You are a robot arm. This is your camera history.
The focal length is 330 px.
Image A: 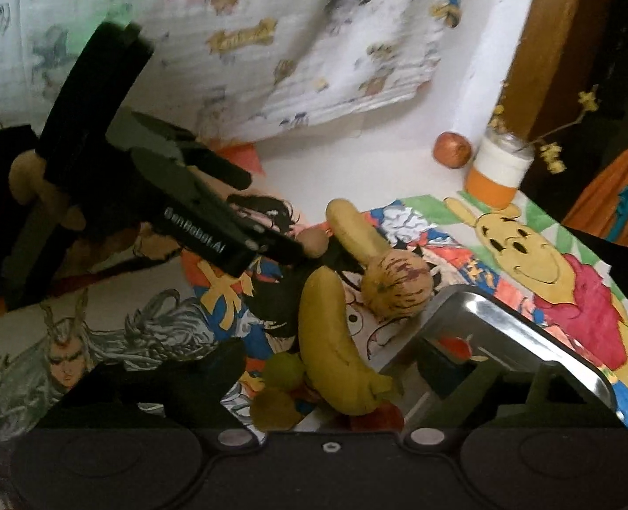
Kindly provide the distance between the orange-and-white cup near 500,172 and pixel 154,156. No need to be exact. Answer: roughly 0.43 m
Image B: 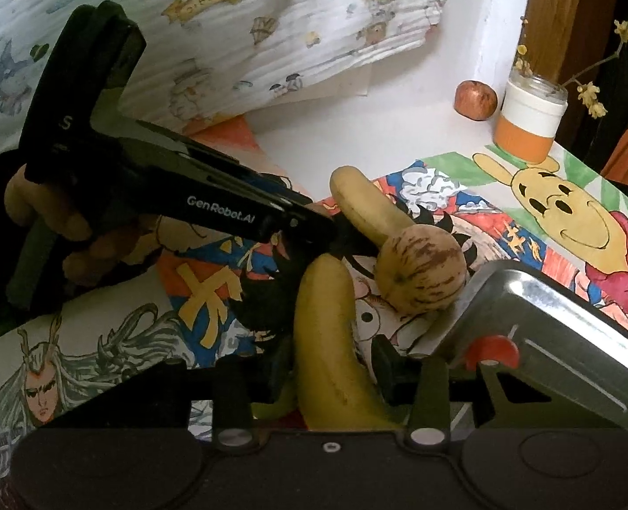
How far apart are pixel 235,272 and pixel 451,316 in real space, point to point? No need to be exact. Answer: My estimate is 0.14 m.
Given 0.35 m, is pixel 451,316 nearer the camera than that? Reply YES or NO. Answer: YES
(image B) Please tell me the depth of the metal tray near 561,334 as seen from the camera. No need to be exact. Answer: About 0.17 m from the camera.
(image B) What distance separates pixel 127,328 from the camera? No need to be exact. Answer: The camera is 0.18 m from pixel 127,328.
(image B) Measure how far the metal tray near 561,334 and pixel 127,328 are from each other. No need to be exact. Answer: 0.29 m
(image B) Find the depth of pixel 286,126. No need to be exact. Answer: Roughly 0.36 m from the viewpoint.
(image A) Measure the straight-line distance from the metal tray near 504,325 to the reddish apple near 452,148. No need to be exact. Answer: Roughly 0.34 m in a straight line.
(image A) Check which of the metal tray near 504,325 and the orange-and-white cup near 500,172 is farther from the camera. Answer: The orange-and-white cup.
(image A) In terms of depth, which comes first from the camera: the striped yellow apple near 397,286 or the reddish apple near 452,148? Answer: Going with the striped yellow apple.
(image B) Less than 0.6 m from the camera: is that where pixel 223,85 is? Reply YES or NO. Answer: YES
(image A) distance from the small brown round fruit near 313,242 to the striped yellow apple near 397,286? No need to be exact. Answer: 0.09 m
